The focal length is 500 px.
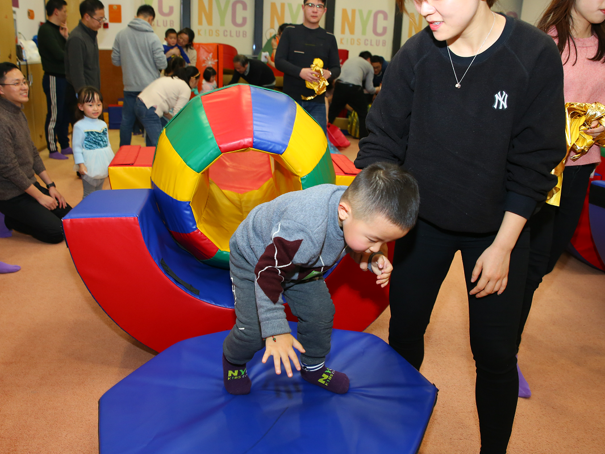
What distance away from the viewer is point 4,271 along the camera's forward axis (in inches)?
118

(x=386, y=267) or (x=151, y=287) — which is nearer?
(x=386, y=267)

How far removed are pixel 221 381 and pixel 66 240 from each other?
793mm

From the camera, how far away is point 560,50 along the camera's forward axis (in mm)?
1871

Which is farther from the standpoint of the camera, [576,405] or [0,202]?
[0,202]

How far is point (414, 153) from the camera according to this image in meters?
1.39

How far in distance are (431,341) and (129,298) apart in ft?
4.95

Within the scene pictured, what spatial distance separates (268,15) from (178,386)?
9821 mm

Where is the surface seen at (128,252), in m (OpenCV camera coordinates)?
(-0.68, 0.10, 1.93)

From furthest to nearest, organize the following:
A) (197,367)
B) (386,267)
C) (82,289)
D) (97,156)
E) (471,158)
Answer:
(97,156)
(82,289)
(197,367)
(386,267)
(471,158)

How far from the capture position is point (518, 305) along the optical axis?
1419 mm

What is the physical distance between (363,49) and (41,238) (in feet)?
29.1

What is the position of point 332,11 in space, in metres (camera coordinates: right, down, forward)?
(0.62, -4.51, 10.46)

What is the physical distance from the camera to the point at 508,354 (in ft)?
4.72

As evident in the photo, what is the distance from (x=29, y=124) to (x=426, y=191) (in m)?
5.39

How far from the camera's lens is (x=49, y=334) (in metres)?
2.43

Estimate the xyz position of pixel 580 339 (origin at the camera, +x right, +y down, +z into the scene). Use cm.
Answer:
(145, 59, 274)

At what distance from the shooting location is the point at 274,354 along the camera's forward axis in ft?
4.60

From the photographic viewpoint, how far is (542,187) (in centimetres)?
129

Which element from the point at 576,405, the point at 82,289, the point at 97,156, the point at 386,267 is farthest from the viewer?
the point at 97,156

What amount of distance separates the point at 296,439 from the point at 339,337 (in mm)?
585

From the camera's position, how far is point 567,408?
7.14 ft
